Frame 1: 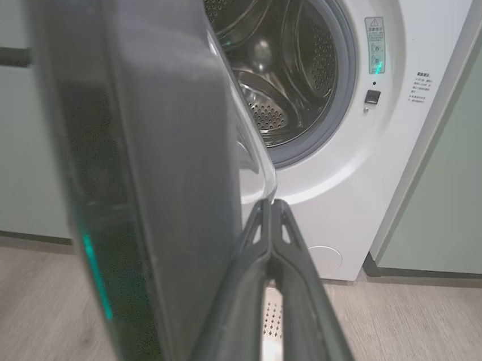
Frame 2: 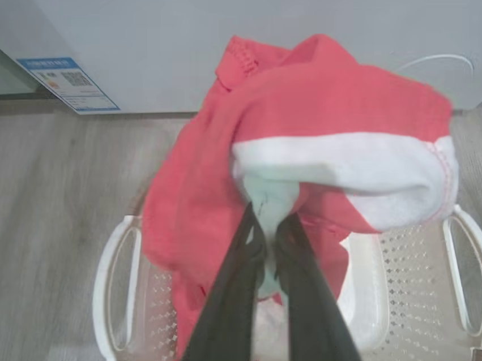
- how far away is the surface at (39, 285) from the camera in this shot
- 443 mm.
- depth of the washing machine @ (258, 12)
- 253 mm.
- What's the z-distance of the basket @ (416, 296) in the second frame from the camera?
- 274 mm.
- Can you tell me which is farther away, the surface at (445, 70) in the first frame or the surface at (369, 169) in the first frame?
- The surface at (369, 169) in the first frame.
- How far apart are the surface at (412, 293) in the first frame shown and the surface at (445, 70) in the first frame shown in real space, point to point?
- 577 mm.
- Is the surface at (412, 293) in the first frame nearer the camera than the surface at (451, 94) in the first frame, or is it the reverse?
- The surface at (451, 94) in the first frame.
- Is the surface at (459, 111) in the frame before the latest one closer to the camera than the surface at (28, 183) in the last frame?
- Yes.
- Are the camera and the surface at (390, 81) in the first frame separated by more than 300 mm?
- Yes.
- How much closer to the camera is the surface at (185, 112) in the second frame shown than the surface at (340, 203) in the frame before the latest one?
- 76 mm.
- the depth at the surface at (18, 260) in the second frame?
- 463 mm.
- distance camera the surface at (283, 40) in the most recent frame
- 282 mm.
